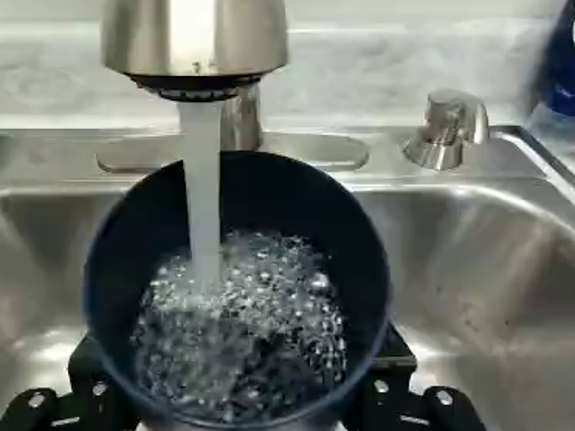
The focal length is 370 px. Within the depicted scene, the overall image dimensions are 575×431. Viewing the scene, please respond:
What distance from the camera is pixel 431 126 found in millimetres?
363

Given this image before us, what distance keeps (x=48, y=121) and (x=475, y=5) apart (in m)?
0.464

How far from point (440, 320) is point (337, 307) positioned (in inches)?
12.84

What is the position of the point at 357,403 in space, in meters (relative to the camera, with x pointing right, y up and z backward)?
(0.023, -0.063, -0.125)

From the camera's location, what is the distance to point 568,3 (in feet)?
1.253

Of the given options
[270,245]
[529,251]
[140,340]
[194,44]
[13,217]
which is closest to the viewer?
[194,44]

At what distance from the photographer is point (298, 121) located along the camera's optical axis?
0.421 m

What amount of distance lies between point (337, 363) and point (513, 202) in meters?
0.286

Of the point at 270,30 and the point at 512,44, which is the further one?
the point at 512,44

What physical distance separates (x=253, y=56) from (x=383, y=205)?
28.4 centimetres

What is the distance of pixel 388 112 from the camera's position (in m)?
0.436

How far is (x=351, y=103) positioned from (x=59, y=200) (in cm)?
31.5

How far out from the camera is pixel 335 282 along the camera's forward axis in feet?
0.475

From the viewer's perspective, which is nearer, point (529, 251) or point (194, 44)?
point (194, 44)

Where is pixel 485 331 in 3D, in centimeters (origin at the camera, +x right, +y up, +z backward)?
(19.6, -11.7, -39.6)

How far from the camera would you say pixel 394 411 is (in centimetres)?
11.9

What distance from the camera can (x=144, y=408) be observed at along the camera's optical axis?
0.293 ft

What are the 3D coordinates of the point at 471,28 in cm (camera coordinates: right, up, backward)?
(18.1, 18.5, -40.1)

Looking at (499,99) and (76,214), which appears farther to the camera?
(499,99)

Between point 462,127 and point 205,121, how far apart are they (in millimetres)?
301

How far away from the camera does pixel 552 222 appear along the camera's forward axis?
0.331m

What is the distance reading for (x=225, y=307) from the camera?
5.38 inches

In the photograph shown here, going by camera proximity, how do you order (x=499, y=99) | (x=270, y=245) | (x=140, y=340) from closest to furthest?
(x=140, y=340), (x=270, y=245), (x=499, y=99)
